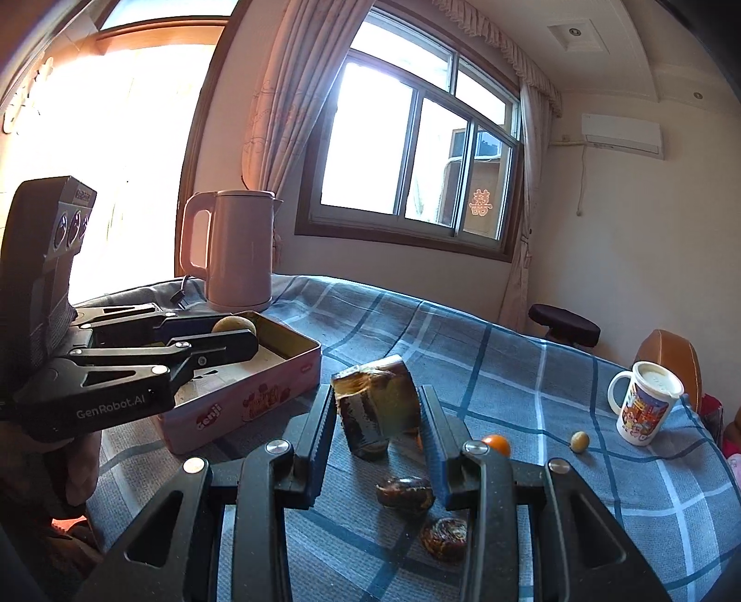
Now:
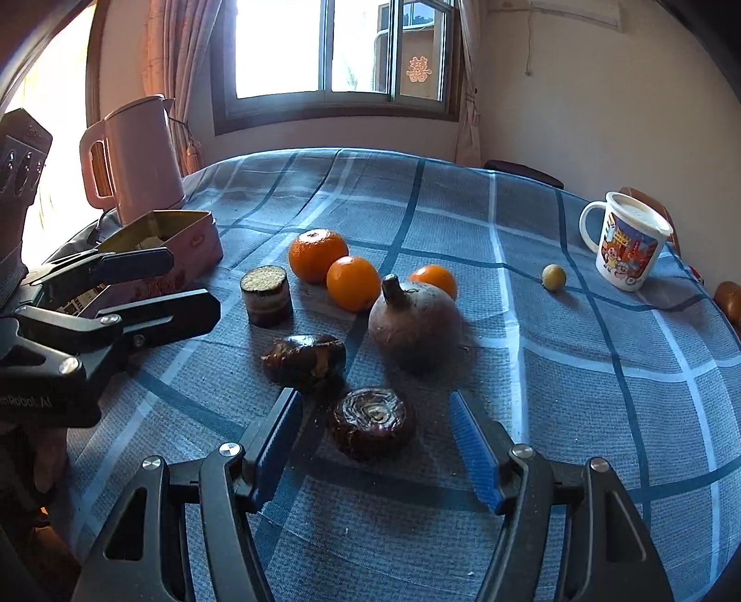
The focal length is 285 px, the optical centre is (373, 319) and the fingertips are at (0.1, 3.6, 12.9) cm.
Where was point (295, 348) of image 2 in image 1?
[412, 488]
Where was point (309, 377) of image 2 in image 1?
[417, 507]
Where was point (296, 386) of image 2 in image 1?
[399, 510]
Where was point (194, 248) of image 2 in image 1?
[302, 373]
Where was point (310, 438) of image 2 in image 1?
[403, 545]
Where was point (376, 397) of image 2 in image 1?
[457, 523]
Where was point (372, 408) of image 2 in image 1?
[455, 530]
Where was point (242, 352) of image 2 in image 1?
[348, 476]
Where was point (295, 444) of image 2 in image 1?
[392, 547]
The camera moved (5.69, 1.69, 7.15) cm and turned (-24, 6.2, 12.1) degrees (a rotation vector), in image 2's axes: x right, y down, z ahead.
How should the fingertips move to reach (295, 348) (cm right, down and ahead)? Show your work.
Same point in image 1: (412, 488)
Lens distortion: too large to triangulate
Depth ≈ 12.7 cm
Right of the camera ≈ -3.6 cm
Down from the camera ≈ 1.4 cm
From the fingertips = (right, down, depth) - fingertips = (-3.6, 1.4, 12.7) - (0.1, 3.6, 12.9) = (-3.7, -2.2, -0.2) cm
If I closed now, would that point be between the fingertips? no
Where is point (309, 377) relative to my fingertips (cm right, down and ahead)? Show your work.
Same point in image 1: (417, 507)
Lens distortion: too large to triangulate
Depth ≈ 12.6 cm
Right of the camera ≈ -2.9 cm
Down from the camera ≈ 2.7 cm
From the fingertips = (right, down, depth) - fingertips = (-2.9, 2.7, 12.6) - (0.1, 3.6, 12.9) = (-3.0, -0.9, -0.3) cm
If I closed now, would that point be between the fingertips? maybe
